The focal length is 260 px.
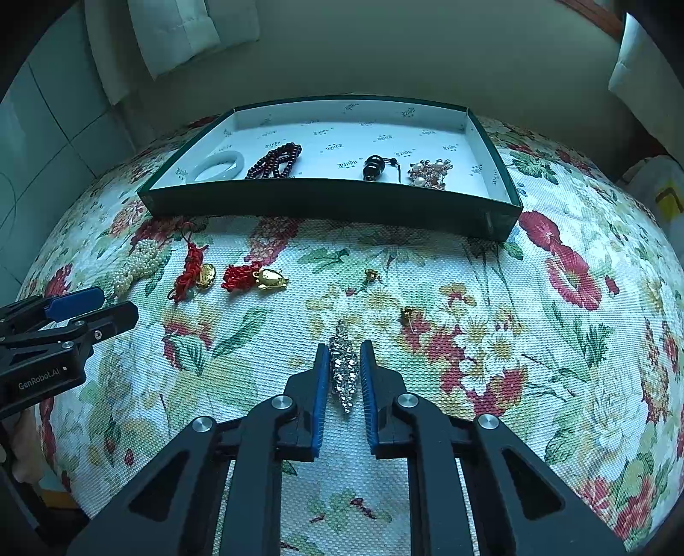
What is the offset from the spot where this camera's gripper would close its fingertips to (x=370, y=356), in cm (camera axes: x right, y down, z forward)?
(0.9, -0.8, -2.4)

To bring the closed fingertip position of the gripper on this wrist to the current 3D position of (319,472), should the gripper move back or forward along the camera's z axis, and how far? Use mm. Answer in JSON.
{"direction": "back", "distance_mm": 32}

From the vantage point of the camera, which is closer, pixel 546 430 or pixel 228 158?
pixel 546 430

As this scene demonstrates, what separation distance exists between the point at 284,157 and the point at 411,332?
19.5cm

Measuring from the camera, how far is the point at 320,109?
0.29 metres

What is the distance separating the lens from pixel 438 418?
68 millimetres

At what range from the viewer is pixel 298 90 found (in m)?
0.44

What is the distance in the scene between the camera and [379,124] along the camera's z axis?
0.920 feet

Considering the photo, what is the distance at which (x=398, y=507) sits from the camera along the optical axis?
0.09 metres

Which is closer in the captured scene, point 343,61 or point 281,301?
point 281,301

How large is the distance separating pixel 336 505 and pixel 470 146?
33.6cm

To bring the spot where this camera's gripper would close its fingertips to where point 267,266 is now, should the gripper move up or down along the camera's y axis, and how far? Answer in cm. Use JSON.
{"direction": "up", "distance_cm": 5.0}

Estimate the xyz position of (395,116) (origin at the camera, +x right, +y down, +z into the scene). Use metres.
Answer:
(0.064, -0.216, 0.279)

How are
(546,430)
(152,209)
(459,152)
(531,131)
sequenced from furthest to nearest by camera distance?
(531,131) → (459,152) → (152,209) → (546,430)

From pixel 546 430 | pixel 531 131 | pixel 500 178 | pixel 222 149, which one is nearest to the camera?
pixel 546 430

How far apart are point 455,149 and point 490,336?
21.2cm

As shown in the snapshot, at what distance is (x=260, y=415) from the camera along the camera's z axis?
6.9 centimetres

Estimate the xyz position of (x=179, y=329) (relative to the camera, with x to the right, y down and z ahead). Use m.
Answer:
(-0.106, 0.028, 0.142)

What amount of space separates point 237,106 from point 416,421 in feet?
2.16

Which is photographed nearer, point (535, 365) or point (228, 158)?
point (535, 365)

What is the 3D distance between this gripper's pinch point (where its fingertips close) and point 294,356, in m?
0.03

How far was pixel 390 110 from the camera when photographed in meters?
0.28

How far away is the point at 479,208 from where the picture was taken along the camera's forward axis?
0.14 meters

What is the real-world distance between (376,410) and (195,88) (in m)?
0.73

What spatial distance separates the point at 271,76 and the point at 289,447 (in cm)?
62.3

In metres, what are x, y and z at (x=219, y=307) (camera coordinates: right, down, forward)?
(-0.078, 0.013, 0.150)

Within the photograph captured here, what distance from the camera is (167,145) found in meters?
0.38
